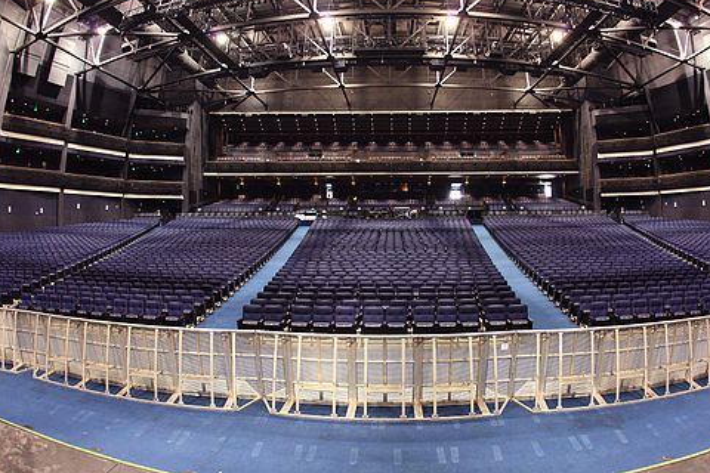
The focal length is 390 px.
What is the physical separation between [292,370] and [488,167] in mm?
31906

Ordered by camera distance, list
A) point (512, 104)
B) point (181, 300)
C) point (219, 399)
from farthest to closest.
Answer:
point (512, 104)
point (181, 300)
point (219, 399)

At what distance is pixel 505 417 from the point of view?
576cm

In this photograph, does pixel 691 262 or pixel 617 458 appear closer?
pixel 617 458

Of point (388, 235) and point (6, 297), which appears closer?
point (6, 297)

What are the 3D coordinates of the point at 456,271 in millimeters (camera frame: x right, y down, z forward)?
(3340, 1125, 12642)

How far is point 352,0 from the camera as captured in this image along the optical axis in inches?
981

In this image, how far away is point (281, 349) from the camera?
6364 mm

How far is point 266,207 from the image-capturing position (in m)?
34.9

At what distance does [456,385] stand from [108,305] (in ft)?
28.9

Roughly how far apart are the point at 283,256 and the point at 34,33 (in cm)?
1654

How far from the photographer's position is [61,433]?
19.0 feet

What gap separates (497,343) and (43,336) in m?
8.12

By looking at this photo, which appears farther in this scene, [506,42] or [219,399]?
[506,42]

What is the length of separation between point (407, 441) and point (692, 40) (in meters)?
31.5

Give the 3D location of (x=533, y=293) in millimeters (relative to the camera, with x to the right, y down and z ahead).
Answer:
(5905, 1871, 12604)

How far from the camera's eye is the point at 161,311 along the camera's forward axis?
9966 millimetres

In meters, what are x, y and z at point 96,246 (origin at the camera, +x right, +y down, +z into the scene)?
(-11.90, 0.42, 19.21)

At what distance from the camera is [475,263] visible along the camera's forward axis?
1407 cm

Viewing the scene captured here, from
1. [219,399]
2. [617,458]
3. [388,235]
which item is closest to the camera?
[617,458]

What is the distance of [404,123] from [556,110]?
13.6 metres

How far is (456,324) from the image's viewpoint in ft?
27.9

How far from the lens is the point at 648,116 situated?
29484mm
